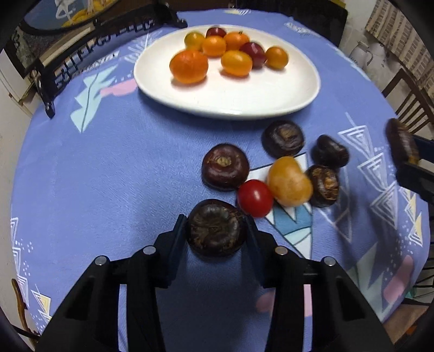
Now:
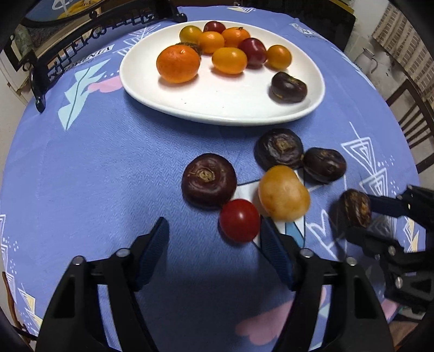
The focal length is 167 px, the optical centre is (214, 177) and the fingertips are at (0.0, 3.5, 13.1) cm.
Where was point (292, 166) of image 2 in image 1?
[296, 152]
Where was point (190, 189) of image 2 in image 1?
[210, 174]
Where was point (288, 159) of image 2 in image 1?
[292, 145]
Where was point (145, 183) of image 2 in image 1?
[167, 172]
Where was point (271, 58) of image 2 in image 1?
[269, 59]
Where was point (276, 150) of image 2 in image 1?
[281, 138]
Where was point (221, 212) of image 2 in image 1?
[238, 192]
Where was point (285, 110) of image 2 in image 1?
[286, 103]
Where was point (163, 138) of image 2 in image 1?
[180, 133]
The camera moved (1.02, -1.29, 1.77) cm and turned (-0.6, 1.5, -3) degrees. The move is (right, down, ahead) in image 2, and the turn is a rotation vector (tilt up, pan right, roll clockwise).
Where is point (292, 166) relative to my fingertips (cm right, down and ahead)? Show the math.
In image 1: (296, 152)
Lens distortion: too large to triangulate
Depth by eye ≈ 12.5 cm
Right of the camera ≈ 6.3 cm
Down from the camera ≈ -0.9 cm
Offset = (right, down, depth) - fingertips = (6.3, -0.9, 12.5) - (0.0, 3.5, 13.1) = (6.3, -4.4, -0.6) cm
Would closing now pinch that exact spot? no
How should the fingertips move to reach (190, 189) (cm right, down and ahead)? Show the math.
In image 1: (210, 174)
Lens distortion: small
Corrected for the turn = (210, 174) rotated by (0.6, -1.5, 3) degrees = (206, 172)
Disparity in y = 172 - 189 = -17 px
Pixels from centre = 172 - 177 = -5 px
Depth = (focal length × move down - pixels from centre × move ahead) / disparity = (167 × (-1.29) - (-5) × 1.77) / (-17) = (-215.43 - (-8.85)) / (-17) = -206.58 / (-17) = 12.2 cm
Right of the camera = (x - centre x) × depth / focal length = (190 - 214) × 12.2 / 167 = -1.8 cm
Down from the camera = (y - centre y) × depth / focal length = (189 - 177) × 12.2 / 167 = 0.9 cm
Offset = (right, down, depth) - fingertips = (-1.8, 0.9, 12.2) - (0.0, 3.5, 13.1) = (-1.8, -2.6, -0.9) cm
Would closing now pinch that exact spot? no
